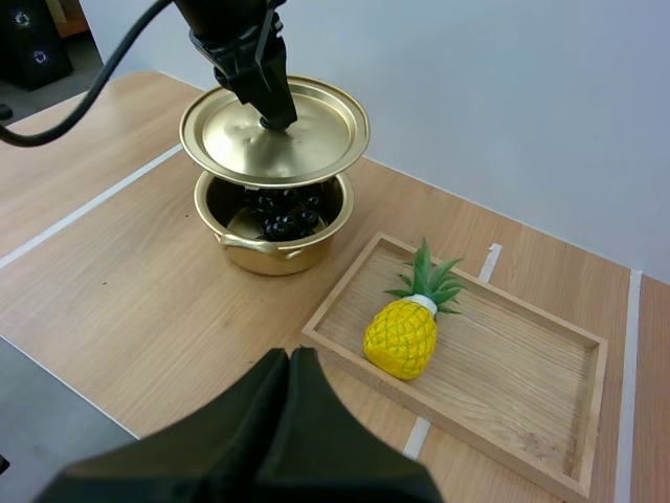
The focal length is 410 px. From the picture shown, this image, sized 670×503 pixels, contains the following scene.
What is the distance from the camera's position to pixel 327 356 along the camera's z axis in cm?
38.0

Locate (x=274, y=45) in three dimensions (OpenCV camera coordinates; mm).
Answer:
(-46, -150, 291)

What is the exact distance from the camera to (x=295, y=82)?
41.3 centimetres

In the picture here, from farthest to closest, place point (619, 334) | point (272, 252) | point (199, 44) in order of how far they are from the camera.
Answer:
point (619, 334), point (272, 252), point (199, 44)

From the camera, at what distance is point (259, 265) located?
0.42m

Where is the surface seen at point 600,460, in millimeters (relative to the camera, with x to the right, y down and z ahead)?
(225, 177, 347)

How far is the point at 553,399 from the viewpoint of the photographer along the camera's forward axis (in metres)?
0.37

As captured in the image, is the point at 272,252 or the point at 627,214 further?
the point at 627,214

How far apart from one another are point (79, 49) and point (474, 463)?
249.9 cm

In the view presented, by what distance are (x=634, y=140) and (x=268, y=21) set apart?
379 millimetres

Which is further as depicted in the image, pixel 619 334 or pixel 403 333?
pixel 619 334

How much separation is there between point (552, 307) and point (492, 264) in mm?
79

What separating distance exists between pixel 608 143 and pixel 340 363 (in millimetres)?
360

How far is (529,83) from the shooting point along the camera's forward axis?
428 mm

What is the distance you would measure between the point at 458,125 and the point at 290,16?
0.25 m

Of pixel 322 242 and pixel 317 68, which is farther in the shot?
pixel 317 68

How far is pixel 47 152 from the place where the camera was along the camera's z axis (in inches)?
21.39

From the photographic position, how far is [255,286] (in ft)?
1.42

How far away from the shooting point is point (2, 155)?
531 mm

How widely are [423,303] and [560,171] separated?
0.25 m

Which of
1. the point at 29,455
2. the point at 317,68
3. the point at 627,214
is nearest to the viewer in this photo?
the point at 627,214

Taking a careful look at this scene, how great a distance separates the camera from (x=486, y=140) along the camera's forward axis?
1.617ft

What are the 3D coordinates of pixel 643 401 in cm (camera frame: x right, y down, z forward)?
(29.2, 14.1, 38.6)
